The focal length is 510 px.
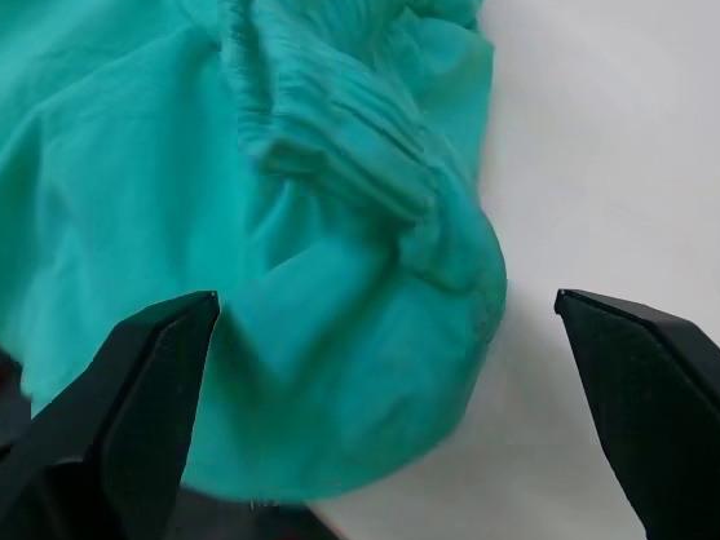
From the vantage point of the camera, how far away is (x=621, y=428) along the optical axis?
3.35 inches

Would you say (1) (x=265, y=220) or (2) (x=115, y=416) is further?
(1) (x=265, y=220)

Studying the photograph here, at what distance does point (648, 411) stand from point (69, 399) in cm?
8.1

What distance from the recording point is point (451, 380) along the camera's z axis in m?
0.105

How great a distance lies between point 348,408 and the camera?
0.330ft

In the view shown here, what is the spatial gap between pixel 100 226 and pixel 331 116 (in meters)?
0.072

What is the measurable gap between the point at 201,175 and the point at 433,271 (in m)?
0.063

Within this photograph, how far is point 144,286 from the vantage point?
0.116 meters

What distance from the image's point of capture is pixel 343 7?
4.84 inches

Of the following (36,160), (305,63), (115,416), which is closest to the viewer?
(115,416)

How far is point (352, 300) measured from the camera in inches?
3.90

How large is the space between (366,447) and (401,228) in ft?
0.153

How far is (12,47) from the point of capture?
14.3 centimetres

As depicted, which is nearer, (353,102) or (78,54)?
(353,102)

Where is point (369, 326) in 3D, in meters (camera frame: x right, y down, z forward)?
(0.002, 0.011, 0.102)

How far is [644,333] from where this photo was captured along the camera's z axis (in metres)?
0.079

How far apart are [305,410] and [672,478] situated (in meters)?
0.061

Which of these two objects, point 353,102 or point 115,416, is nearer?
point 115,416

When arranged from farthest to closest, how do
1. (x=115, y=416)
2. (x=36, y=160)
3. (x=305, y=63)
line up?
(x=36, y=160)
(x=305, y=63)
(x=115, y=416)

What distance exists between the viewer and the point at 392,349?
10.2cm

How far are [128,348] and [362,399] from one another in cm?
4.7

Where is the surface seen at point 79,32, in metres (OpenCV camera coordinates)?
(-0.079, -0.067, 0.138)

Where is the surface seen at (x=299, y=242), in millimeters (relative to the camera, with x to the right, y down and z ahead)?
(-13, -6, 106)
